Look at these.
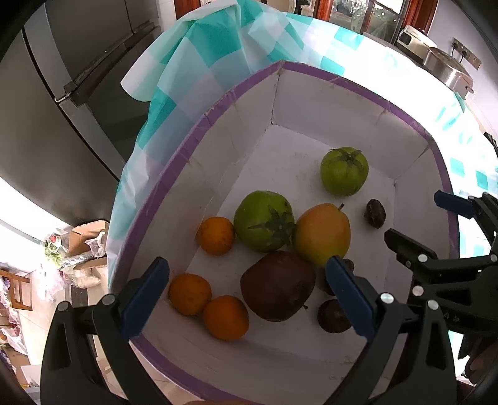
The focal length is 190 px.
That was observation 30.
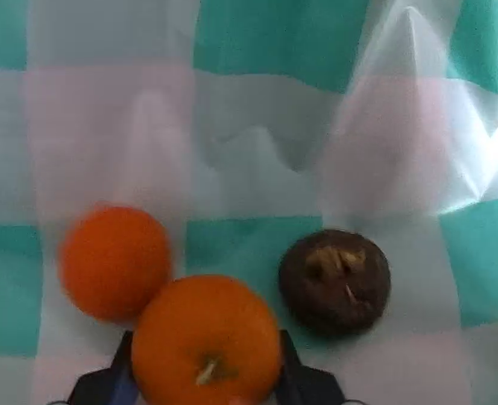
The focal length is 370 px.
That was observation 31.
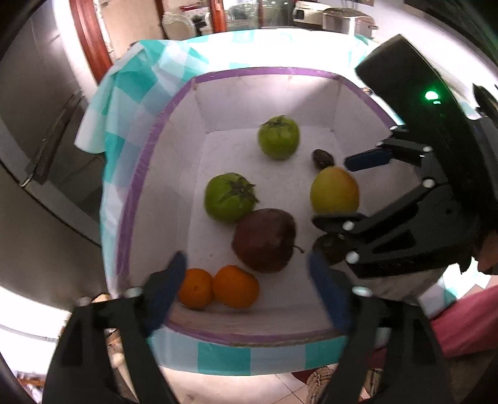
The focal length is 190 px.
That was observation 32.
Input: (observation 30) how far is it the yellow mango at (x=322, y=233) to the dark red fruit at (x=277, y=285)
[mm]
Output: 61 millimeters
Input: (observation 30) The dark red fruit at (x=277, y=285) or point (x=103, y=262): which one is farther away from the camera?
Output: Point (x=103, y=262)
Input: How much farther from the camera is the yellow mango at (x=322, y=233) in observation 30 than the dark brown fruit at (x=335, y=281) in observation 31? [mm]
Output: 37 millimeters
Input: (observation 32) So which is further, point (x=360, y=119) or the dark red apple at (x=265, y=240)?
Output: Point (x=360, y=119)
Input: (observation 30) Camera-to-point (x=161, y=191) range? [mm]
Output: 114 millimeters
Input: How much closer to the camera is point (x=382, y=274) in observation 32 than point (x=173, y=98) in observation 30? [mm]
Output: 65 millimeters
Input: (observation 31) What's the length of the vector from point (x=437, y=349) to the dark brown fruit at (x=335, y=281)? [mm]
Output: 54 millimeters
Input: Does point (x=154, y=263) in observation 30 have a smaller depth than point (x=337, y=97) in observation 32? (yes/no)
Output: Yes
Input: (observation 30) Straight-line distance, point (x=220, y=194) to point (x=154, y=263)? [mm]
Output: 133 millimeters
